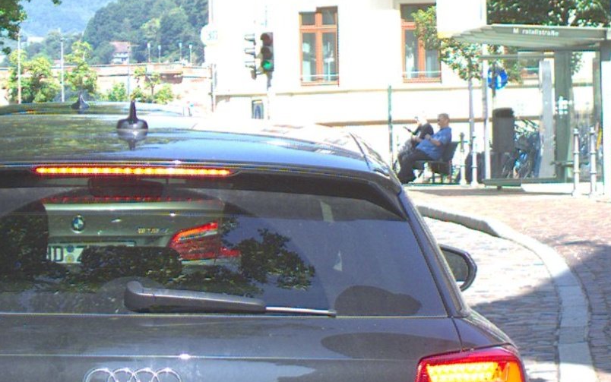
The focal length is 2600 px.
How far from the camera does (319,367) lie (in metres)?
5.04

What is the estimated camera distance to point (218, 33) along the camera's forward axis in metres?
68.7

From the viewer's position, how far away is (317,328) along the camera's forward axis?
16.4 feet

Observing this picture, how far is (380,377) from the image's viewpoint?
4.97 meters
